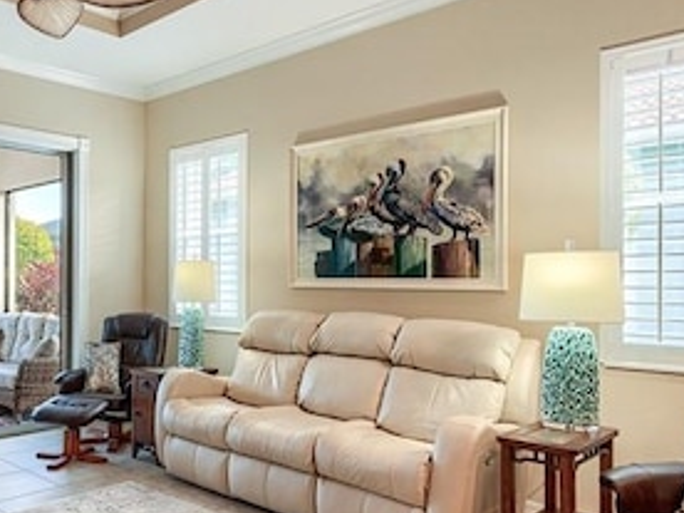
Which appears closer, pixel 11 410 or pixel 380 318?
pixel 380 318

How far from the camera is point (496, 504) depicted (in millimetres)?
3387

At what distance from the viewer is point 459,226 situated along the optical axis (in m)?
4.21

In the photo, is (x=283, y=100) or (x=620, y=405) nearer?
(x=620, y=405)

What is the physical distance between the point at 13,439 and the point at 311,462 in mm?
2878

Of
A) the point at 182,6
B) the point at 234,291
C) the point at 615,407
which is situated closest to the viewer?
the point at 615,407

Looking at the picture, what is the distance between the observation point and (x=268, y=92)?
17.0ft

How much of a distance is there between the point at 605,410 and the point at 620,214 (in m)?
0.98

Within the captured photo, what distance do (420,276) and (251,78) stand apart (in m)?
2.15

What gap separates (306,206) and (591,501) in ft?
8.19

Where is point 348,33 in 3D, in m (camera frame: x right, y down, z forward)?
(-0.01, -1.51, 4.74)

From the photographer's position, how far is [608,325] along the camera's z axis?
3734mm

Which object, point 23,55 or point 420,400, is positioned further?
point 23,55

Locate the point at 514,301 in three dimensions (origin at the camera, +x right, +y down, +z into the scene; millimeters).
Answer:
(908, 258, 4050)

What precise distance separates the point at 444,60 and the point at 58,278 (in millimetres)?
3523

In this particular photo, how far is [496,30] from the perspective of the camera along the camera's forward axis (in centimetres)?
412

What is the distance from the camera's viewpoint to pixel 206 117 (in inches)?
219

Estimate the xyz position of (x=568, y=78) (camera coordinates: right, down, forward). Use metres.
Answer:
(1.12, -0.92, 3.88)

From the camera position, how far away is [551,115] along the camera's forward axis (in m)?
3.92

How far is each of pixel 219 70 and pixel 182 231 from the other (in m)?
1.39

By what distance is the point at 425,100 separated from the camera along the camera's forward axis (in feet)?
14.4

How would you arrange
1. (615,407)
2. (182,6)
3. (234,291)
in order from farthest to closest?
(234,291) → (182,6) → (615,407)

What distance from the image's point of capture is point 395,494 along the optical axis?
10.2ft
